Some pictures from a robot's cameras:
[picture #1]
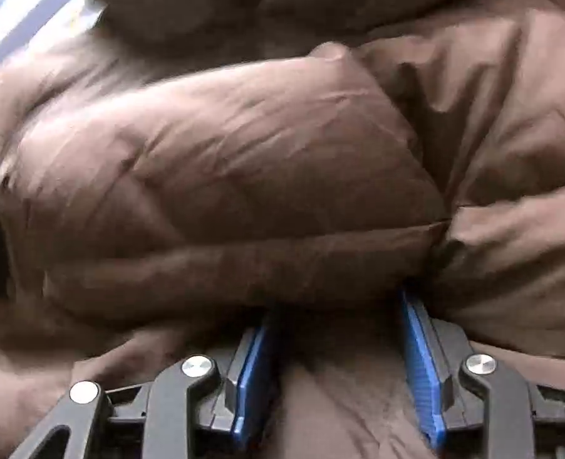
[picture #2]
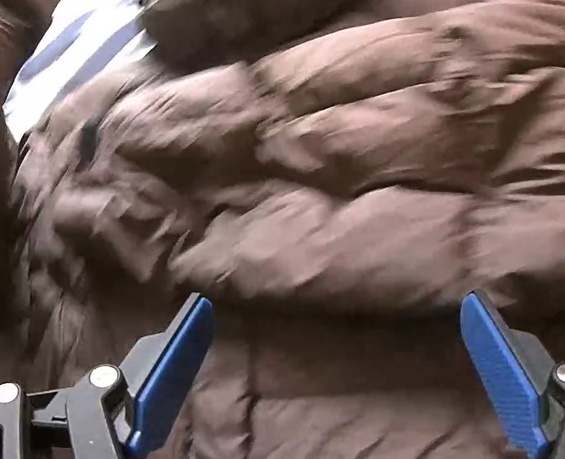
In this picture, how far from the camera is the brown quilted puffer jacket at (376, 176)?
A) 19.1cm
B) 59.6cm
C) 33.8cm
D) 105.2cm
A) 19.1cm
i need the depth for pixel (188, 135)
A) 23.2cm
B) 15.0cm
A) 23.2cm
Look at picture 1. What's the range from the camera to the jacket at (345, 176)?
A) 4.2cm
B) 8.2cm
B) 8.2cm
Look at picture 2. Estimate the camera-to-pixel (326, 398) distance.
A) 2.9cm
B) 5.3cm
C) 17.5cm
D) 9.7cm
C) 17.5cm
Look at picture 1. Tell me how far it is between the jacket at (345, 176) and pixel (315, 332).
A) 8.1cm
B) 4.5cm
B) 4.5cm
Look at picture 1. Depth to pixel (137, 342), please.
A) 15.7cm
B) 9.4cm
B) 9.4cm
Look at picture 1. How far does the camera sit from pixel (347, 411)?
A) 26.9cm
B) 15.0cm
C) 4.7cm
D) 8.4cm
D) 8.4cm
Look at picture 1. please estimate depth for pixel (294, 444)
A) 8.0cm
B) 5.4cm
A) 8.0cm
